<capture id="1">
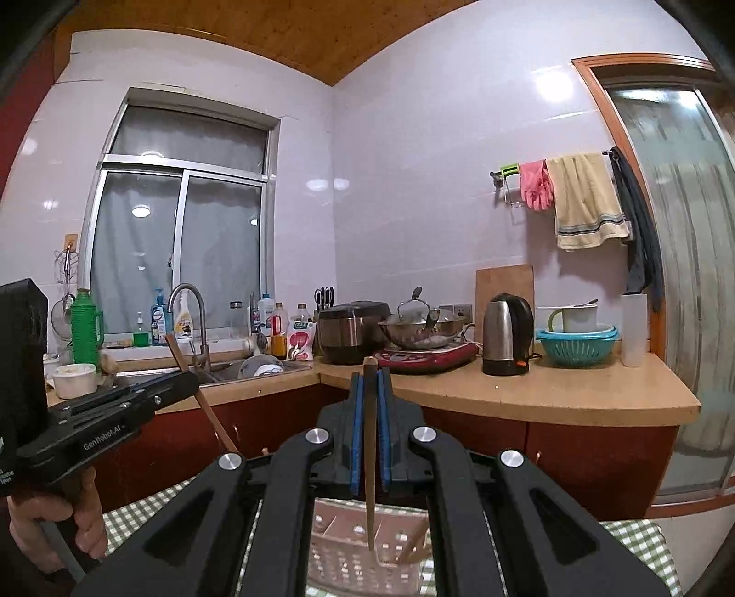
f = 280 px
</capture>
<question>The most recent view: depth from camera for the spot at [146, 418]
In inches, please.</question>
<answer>4.3</answer>
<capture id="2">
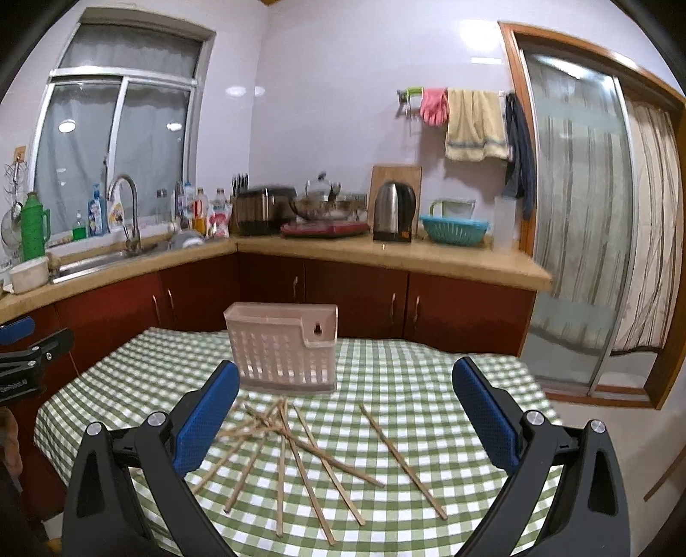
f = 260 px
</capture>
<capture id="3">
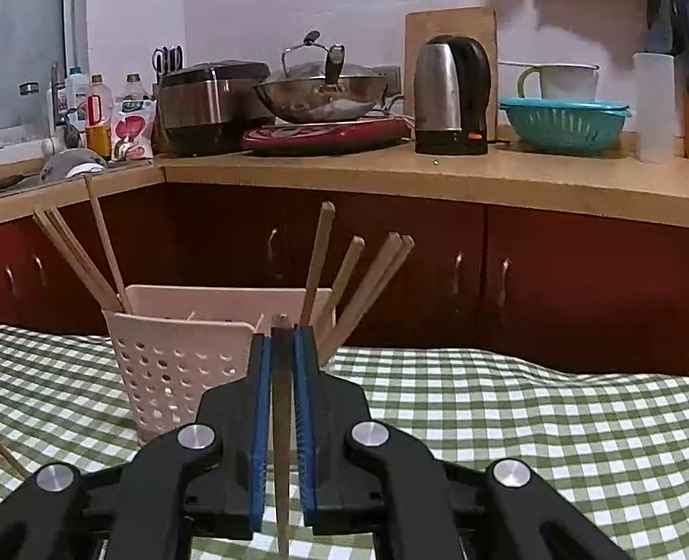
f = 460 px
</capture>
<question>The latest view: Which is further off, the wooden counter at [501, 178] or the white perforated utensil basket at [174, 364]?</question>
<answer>wooden counter</answer>
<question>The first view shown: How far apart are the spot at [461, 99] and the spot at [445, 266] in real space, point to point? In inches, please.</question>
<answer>35.9</answer>
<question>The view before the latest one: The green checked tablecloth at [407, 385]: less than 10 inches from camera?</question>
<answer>no</answer>
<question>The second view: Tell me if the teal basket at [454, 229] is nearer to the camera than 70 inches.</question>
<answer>yes</answer>
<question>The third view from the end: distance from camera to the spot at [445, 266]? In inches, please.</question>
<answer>49.6</answer>
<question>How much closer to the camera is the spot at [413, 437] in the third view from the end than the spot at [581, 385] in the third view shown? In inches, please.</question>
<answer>14.7</answer>
